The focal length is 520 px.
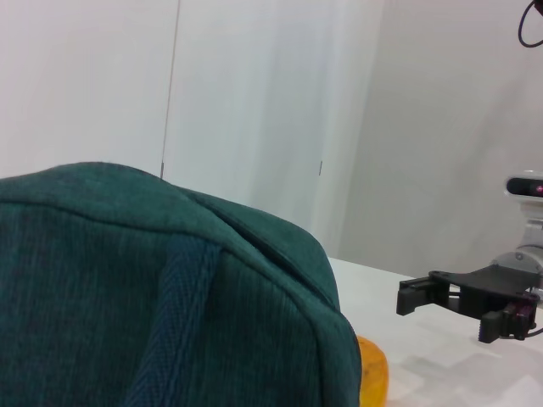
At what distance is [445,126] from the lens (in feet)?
4.868

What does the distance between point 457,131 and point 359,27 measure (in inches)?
15.92

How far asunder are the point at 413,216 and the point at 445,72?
42.0 centimetres

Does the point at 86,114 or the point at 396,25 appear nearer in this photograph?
the point at 86,114

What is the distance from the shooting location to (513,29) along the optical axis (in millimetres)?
1406

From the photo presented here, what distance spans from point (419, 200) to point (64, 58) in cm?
118.8

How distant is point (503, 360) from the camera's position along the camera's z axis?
56.4 cm

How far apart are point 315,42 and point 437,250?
0.736 metres

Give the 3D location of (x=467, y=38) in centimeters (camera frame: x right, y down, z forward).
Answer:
(55.8, -46.3, 144.5)

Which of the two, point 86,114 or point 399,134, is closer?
point 86,114

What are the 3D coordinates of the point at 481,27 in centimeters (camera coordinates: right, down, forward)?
(59.0, -49.0, 143.2)

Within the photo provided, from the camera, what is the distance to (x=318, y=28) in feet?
3.750

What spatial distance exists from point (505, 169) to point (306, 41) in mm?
712

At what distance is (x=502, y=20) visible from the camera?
141.3 centimetres

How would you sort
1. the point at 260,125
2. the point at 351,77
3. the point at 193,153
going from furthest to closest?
the point at 351,77 > the point at 260,125 > the point at 193,153

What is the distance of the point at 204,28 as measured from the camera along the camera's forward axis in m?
0.764

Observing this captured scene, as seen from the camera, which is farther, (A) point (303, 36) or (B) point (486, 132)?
(B) point (486, 132)

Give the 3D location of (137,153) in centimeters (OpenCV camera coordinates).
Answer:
(-17.0, -7.0, 68.4)

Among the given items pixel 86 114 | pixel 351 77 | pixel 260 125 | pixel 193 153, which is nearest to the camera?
pixel 86 114

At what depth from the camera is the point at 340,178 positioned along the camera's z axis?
1.514 m

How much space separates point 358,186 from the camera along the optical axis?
1582 millimetres

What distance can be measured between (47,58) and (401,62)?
1186mm

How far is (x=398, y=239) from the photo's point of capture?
1.557 meters
